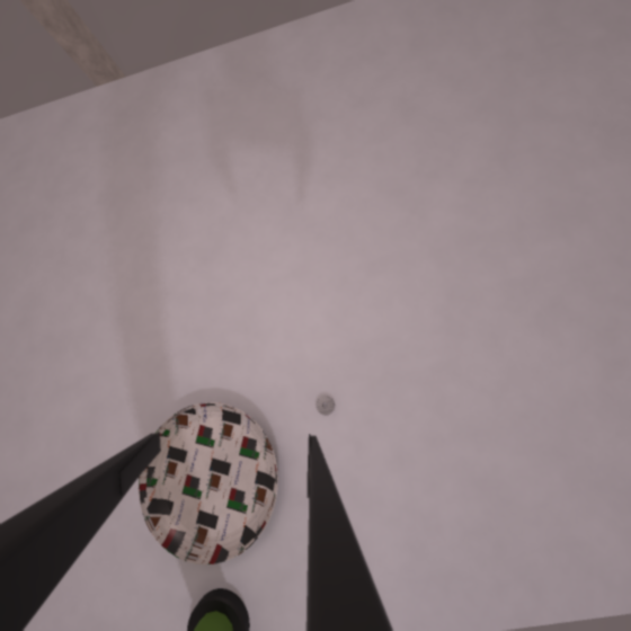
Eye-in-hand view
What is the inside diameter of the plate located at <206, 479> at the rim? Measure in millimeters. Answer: Approximately 230 millimetres
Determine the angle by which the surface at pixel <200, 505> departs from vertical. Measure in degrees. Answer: Approximately 90 deg
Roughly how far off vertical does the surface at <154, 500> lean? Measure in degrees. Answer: Approximately 55 deg
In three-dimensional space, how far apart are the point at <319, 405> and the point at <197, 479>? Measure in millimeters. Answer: Approximately 237 millimetres
